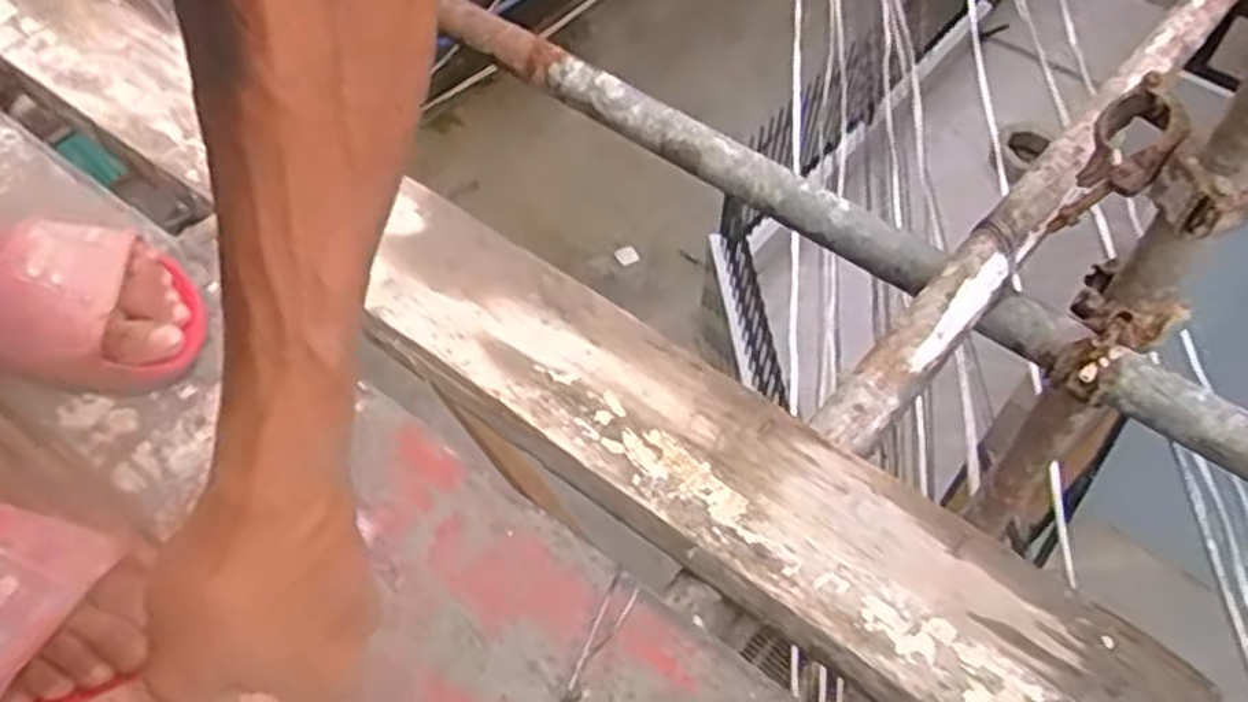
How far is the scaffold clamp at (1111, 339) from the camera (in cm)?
78.8
